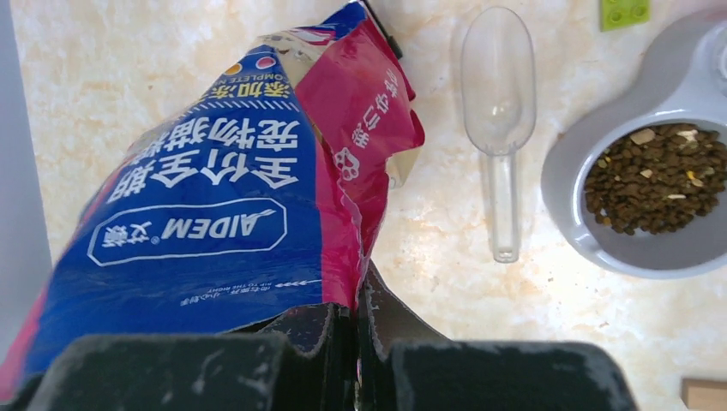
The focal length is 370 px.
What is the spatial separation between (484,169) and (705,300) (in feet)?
0.765

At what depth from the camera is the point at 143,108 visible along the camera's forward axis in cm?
48.5

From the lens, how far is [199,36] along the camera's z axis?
1.427ft

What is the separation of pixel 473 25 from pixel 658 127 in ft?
0.586

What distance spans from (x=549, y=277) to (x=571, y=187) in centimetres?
11.6

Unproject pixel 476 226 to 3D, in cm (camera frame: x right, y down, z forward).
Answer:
(11.8, 1.9, 38.8)

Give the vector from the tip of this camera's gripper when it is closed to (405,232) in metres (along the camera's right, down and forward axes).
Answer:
(0.051, 0.007, 0.265)

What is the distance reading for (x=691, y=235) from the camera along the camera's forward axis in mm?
316

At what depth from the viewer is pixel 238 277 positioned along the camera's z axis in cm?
10.4

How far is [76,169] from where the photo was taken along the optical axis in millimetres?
549

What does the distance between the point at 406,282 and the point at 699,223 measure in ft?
0.902

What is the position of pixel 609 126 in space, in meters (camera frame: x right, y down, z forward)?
(0.199, -0.066, 0.297)

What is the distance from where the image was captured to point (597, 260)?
1.051 feet

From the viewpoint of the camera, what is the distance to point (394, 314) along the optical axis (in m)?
0.086

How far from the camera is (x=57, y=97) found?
52.7 cm

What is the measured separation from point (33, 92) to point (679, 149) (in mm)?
788

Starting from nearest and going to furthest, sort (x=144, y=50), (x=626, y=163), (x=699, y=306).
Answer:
(x=626, y=163), (x=699, y=306), (x=144, y=50)

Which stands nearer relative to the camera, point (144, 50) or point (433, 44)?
point (433, 44)

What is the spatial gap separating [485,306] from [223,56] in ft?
1.360

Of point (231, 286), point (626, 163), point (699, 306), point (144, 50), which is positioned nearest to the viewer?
point (231, 286)

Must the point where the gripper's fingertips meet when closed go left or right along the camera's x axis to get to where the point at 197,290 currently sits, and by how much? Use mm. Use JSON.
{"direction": "left", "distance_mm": 41}

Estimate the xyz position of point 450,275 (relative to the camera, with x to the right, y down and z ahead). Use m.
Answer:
(0.096, 0.074, 0.410)

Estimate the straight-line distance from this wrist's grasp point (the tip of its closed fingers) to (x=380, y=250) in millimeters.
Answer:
281

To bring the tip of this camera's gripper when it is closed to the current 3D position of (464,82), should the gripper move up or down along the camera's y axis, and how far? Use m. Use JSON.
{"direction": "up", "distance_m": 0.142}

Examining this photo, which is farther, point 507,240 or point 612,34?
point 507,240

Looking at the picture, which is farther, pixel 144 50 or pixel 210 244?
pixel 144 50

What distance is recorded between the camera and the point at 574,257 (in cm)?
36.6
